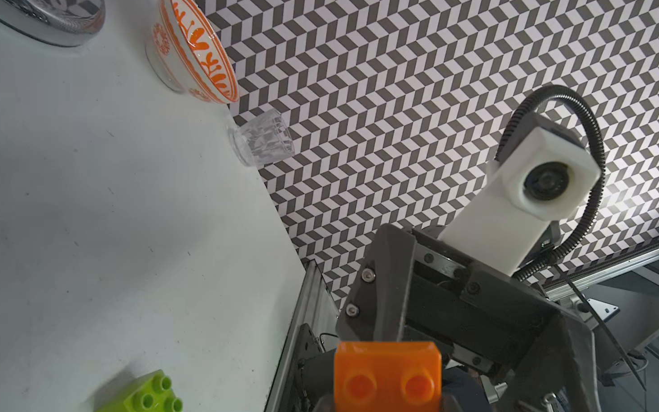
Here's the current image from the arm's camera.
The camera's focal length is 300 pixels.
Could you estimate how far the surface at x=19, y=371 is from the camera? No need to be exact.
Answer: Around 165 millimetres.
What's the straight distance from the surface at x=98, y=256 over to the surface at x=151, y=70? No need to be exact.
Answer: They're about 232 millimetres apart.
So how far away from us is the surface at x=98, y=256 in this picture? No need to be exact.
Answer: 228 millimetres or so.
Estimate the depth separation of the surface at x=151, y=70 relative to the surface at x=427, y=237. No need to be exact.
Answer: The surface at x=151, y=70 is farther by 207 millimetres.
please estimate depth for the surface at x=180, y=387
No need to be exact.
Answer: About 244 millimetres from the camera.
